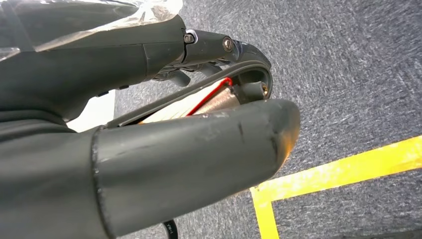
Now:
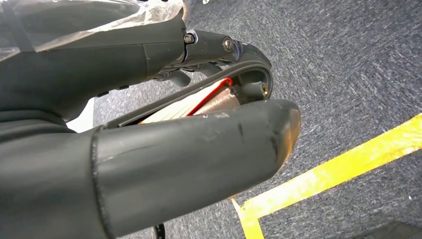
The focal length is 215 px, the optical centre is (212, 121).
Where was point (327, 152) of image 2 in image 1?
[357, 144]
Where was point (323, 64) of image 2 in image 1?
[369, 46]
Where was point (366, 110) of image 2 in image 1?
[412, 104]
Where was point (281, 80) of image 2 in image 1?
[316, 60]
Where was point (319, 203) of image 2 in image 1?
[339, 196]
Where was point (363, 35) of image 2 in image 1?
out of view
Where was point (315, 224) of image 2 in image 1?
[331, 217]
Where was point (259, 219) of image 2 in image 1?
[272, 202]
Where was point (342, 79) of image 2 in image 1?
[390, 65]
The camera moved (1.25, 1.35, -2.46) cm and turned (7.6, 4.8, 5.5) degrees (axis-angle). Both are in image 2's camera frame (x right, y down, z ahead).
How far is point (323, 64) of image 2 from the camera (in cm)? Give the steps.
In image 1: (369, 46)
Lens distortion: small
With the camera's turn undone = (369, 46) rotated by (-7.6, -4.8, -5.5) degrees = (332, 67)
Shift in x = 332 − 323 = 9 px, too small to triangulate
Depth by eye ≈ 59.2 cm
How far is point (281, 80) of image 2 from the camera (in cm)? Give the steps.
In image 1: (316, 60)
Lens distortion: small
With the camera's turn undone = (316, 60) rotated by (-7.6, -4.8, -5.5) degrees = (287, 83)
Shift in x = 287 − 281 = 6 px, too small to triangulate
Depth by eye ≈ 66.2 cm
